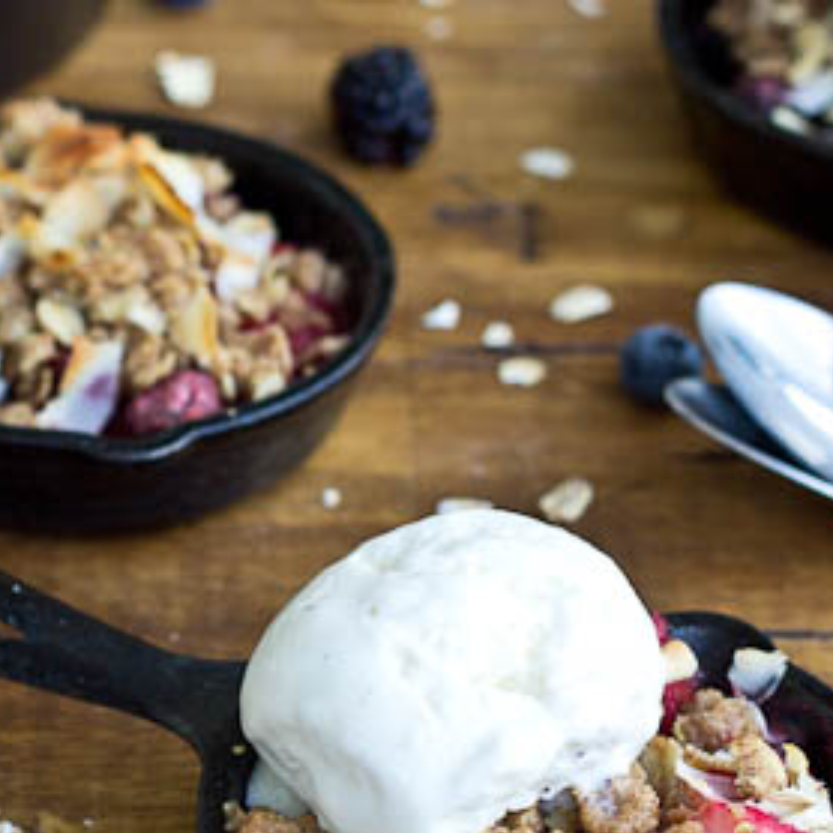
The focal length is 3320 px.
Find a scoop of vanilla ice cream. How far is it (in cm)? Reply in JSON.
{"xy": [453, 681], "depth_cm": 42.5}
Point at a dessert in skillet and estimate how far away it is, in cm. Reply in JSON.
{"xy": [540, 804], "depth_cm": 43.8}
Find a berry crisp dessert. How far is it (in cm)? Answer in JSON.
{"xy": [70, 280], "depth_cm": 52.4}
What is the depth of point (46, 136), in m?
0.55
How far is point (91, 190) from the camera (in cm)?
53.5
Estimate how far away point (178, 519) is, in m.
0.52
